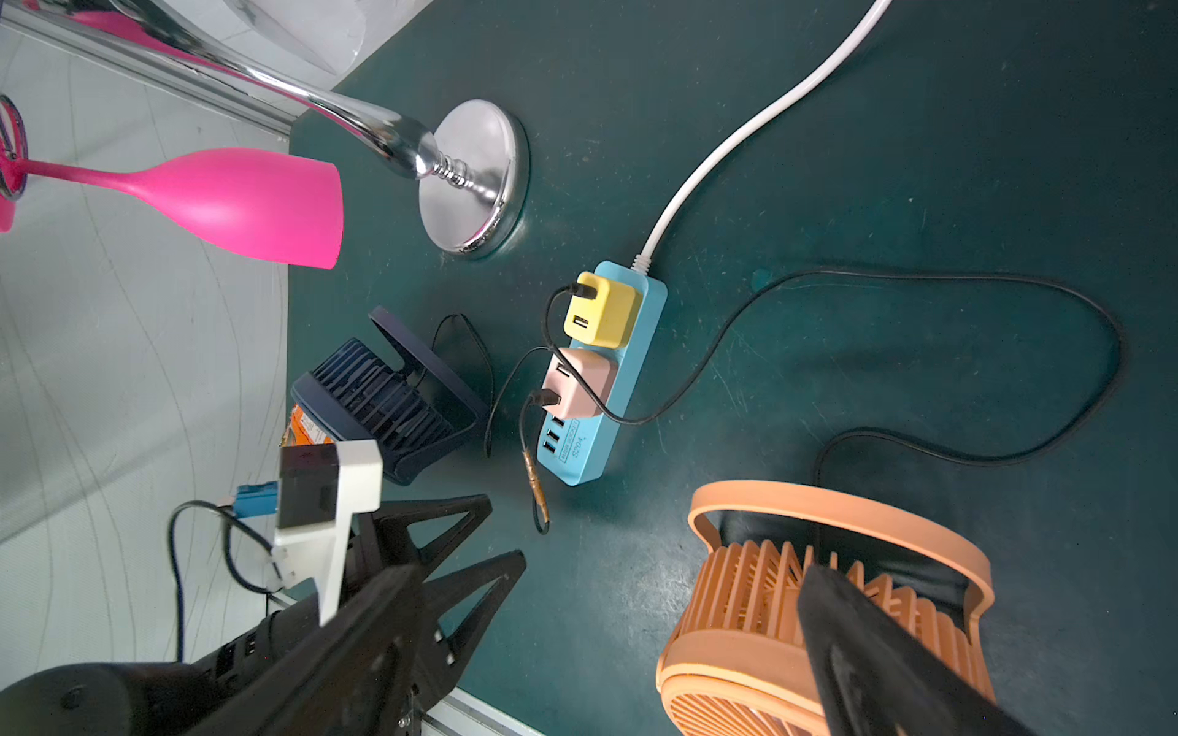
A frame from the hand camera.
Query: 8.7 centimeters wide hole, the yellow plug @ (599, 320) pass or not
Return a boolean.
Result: True
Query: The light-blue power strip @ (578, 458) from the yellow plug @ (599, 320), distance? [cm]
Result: Approximately 10.3 centimeters.
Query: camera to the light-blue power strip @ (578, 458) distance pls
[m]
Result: It's about 0.313 meters away.
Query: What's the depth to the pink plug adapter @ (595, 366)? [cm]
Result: Approximately 29.3 centimeters.
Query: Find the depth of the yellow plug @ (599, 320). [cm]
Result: Around 27.2 centimeters.
